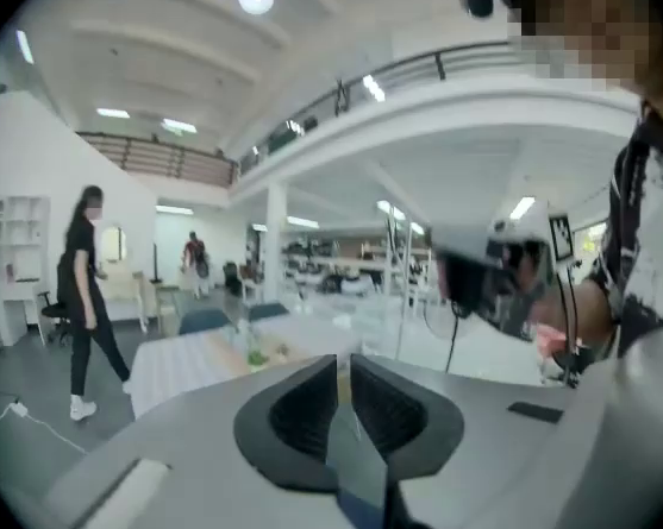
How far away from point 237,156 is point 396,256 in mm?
7932

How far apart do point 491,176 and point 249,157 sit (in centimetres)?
526.3

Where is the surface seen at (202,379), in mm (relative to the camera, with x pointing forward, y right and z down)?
(552, -509, 448)

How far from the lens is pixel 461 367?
2.08m

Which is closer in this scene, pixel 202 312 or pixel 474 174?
pixel 202 312

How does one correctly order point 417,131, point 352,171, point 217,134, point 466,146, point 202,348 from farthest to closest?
1. point 217,134
2. point 352,171
3. point 466,146
4. point 417,131
5. point 202,348

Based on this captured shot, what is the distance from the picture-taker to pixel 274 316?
135.6cm

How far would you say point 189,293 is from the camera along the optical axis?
171.07 inches

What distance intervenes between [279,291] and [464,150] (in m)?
3.45

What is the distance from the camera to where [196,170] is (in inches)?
148.75

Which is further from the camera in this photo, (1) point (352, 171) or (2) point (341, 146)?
(1) point (352, 171)

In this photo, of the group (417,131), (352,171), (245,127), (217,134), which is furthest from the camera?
(217,134)

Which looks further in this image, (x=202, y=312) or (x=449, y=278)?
(x=202, y=312)

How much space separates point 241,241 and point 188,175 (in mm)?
2660

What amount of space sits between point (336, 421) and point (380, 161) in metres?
3.17

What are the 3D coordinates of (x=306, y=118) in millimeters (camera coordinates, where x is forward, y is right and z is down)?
(2856, -496, -2759)

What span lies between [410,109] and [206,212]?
5701 millimetres

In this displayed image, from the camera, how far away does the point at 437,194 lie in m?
3.26

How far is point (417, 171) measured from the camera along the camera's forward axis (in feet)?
8.45

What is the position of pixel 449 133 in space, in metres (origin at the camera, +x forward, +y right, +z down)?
(1.202, 1.021, -1.166)

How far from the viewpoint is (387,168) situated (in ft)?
8.74

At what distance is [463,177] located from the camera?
7.817 ft

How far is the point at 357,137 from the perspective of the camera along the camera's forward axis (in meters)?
1.76
